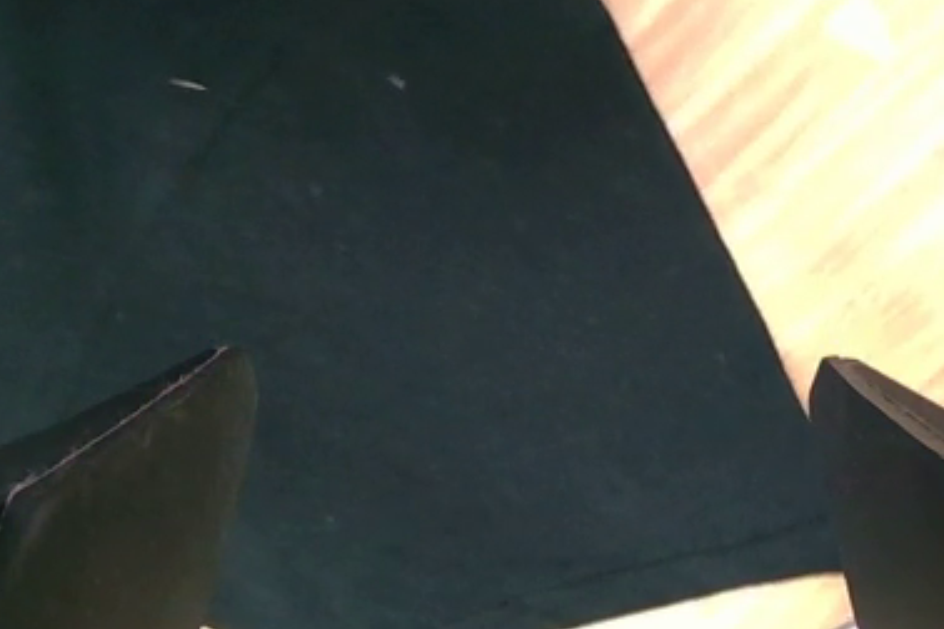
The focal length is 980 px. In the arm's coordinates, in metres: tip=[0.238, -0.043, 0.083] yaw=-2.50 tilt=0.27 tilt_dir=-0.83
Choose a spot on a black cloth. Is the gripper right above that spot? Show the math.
Black cloth: pixel (176, 28)
Where the gripper would land: (540, 148)
Error right in the image ≈ -0.072 m
Error up in the image ≈ 0.027 m
Image right, in the arm's axes = (cos(yaw), sin(yaw)) = (cos(-2.50), sin(-2.50)) = (-0.801, -0.598)
Image up, in the arm's axes = (-sin(yaw), cos(yaw)) = (0.598, -0.801)
Move = error right * image right + error up * image up = -0.072 * (-0.801, -0.598) + 0.027 * (0.598, -0.801) = (0.074, 0.021) m
Goal = tip + move = (0.238, -0.043) + (0.074, 0.021) = (0.312, -0.022) m
Length of the move = sqrt(0.074^2 + 0.021^2) = 0.077 m
Lined up (within 0.02 m)? 0.077 >= 0.02, so no
